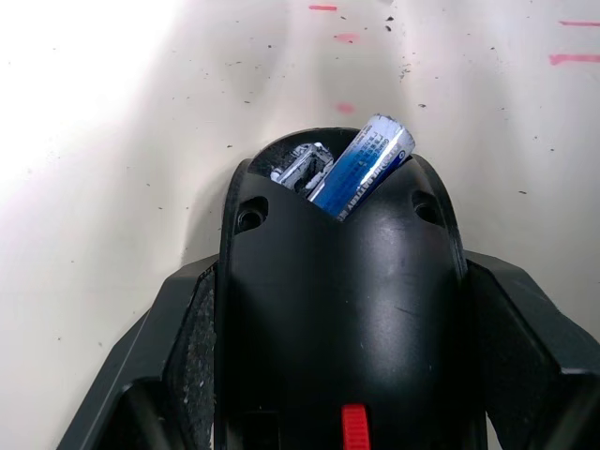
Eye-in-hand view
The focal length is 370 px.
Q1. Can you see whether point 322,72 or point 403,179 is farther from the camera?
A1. Farther: point 322,72

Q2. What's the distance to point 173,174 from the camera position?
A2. Roughly 12.2 centimetres from the viewpoint.

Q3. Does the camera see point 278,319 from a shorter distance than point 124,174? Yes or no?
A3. Yes.

